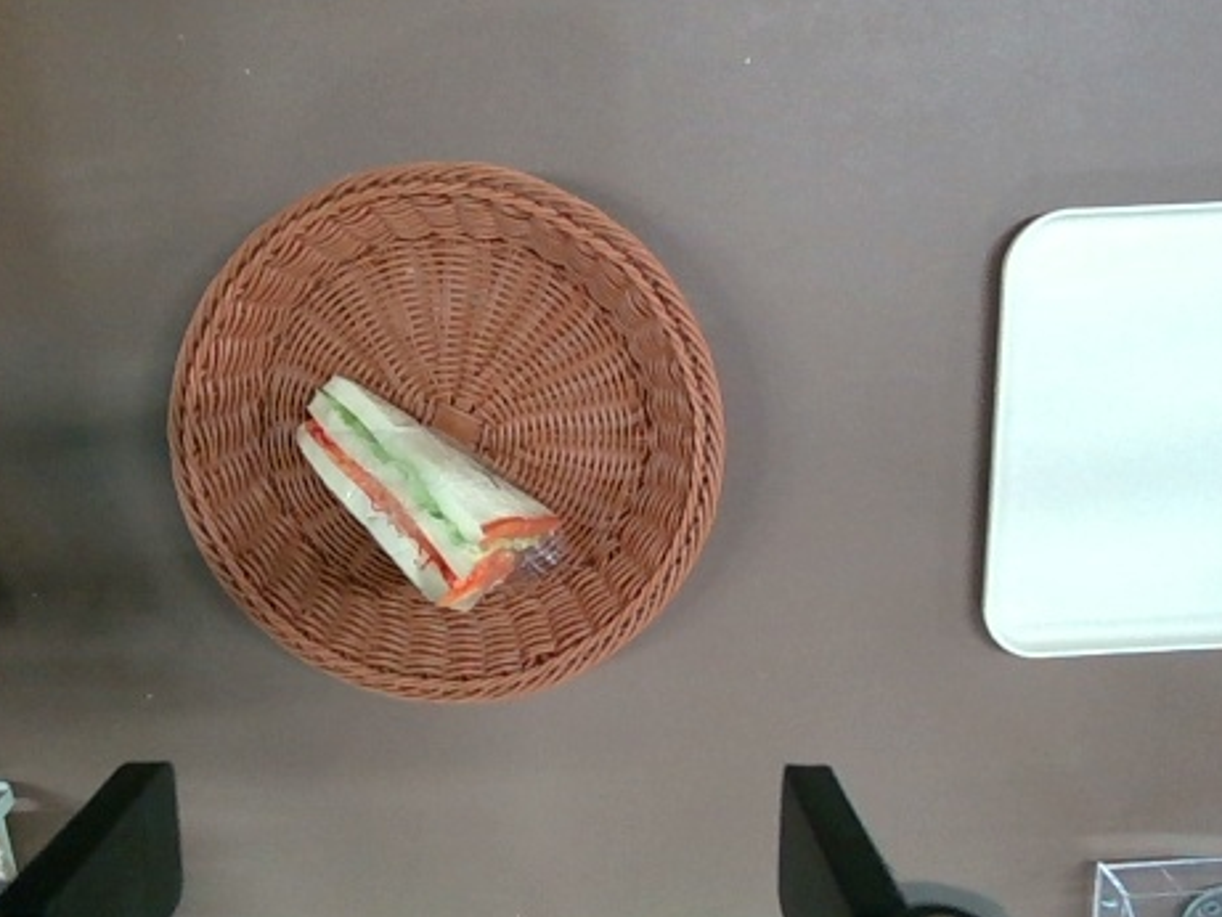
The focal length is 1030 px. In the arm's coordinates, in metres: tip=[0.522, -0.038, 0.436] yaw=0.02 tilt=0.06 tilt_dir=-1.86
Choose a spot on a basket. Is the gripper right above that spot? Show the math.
Basket: at (624, 319)
Spot straight below the gripper: (550, 380)
Gap right in the picture ~ 0.041 m
Gap up in the picture ~ 0.034 m
Picture right, in the arm's axes = (cos(yaw), sin(yaw)) = (cos(0.02), sin(0.02)) = (1.000, 0.020)
Picture up, in the arm's axes = (-sin(yaw), cos(yaw)) = (-0.020, 1.000)
Move = gap right * picture right + gap up * picture up = 0.041 * (1.000, 0.020) + 0.034 * (-0.020, 1.000) = (0.040, 0.035) m
New position = tip + move = (0.522, -0.038) + (0.040, 0.035) = (0.562, -0.003) m
Length of the move = sqrt(0.040**2 + 0.035**2) = 0.053 m
Lined up (within 0.02 m)? 0.053 >= 0.02, so no
